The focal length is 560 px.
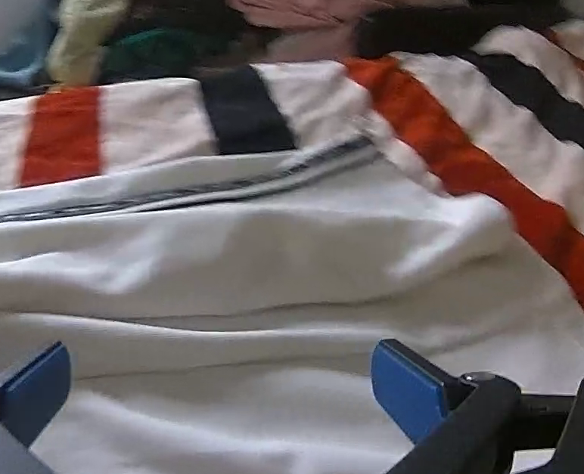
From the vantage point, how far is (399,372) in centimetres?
11.5

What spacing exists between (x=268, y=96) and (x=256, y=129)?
82 mm

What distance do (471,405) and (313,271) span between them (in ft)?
0.895

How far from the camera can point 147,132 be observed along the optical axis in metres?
0.578

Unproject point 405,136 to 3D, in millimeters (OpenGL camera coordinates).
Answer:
(121, 105, -584)

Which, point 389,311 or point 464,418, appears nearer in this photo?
point 464,418

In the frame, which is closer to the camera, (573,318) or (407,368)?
(407,368)

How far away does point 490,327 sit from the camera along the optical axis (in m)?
0.348

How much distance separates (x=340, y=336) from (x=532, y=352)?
0.127 metres

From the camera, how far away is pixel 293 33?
1253 millimetres

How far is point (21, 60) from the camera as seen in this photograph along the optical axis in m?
1.371

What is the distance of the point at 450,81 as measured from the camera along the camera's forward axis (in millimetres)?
692

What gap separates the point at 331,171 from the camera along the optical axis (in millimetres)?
495

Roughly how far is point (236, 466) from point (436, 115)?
48.7 cm

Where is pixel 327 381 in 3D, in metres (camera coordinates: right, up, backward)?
(0.020, -0.077, -0.295)

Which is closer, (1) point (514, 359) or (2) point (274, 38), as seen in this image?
(1) point (514, 359)

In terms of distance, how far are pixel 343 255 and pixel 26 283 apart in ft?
0.672

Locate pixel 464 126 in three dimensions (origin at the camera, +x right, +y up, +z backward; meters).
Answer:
(0.197, 0.122, -0.608)

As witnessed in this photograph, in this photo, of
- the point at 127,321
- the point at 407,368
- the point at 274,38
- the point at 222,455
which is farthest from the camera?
the point at 274,38

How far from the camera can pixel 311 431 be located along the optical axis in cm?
26.7

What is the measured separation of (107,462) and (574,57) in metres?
0.869

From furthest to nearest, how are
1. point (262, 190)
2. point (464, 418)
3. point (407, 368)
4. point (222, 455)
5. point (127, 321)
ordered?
point (262, 190)
point (127, 321)
point (222, 455)
point (407, 368)
point (464, 418)

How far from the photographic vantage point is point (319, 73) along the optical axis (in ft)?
2.291
